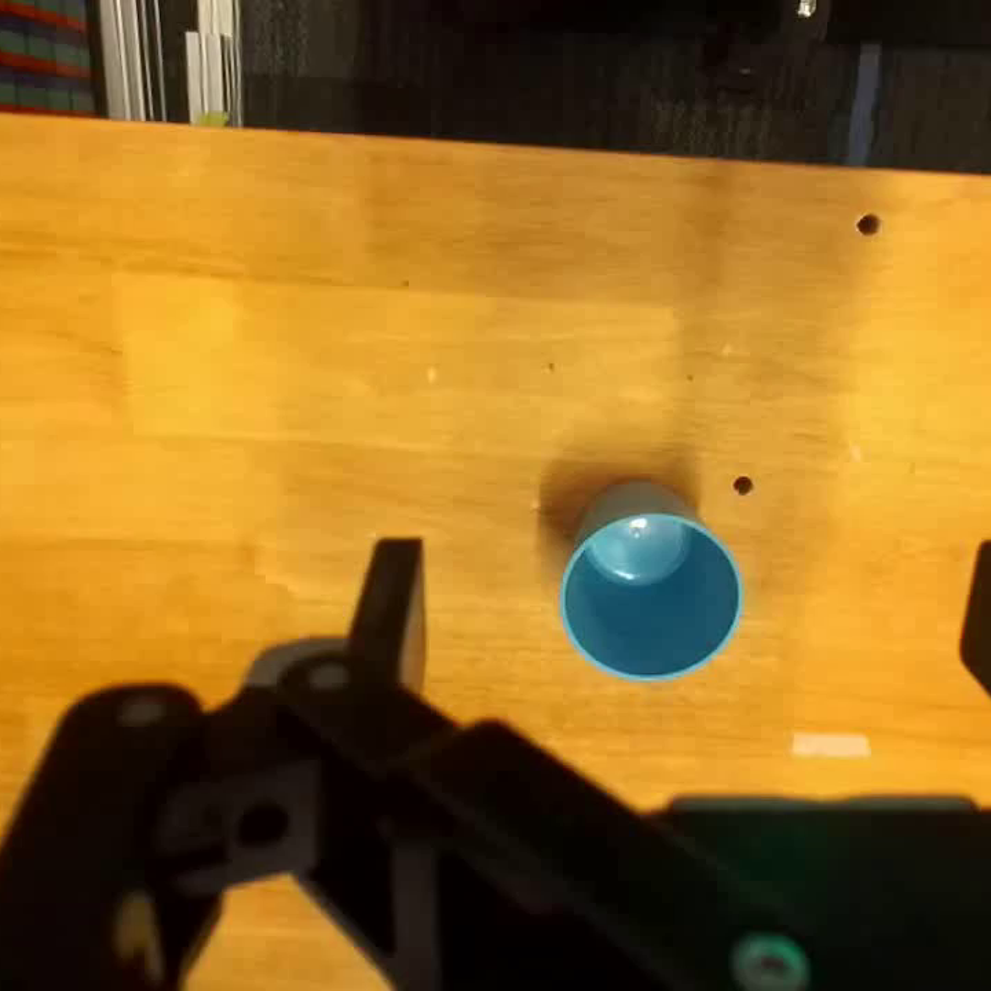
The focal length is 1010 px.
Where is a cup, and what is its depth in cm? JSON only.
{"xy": [650, 600], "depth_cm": 51.4}
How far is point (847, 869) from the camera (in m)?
0.087
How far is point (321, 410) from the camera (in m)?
0.502
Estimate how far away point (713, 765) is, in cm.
54.8
